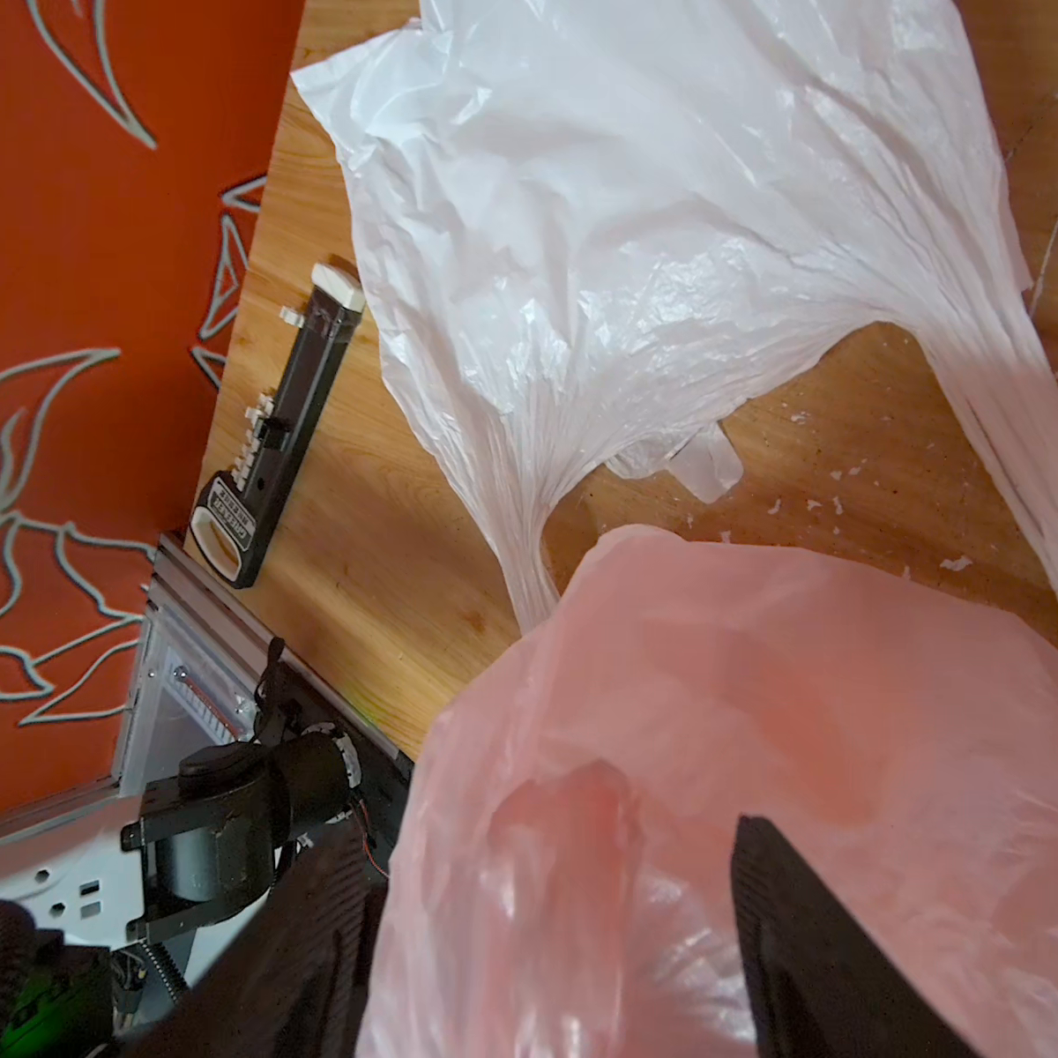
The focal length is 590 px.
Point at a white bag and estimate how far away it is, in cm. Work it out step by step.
Position in the image: (660, 189)
Endpoints: (412, 425), (1014, 238)
Size in pixels = sqrt((1014 - 412)**2 + (425 - 238)**2) = 630 px
Real size ~ 31.2 cm
Depth = focal length * real size / size in pixels = 590 * 31.2 / 630 = 29.2 cm
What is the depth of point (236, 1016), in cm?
6.1
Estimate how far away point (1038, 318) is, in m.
0.250
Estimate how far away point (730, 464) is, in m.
0.317
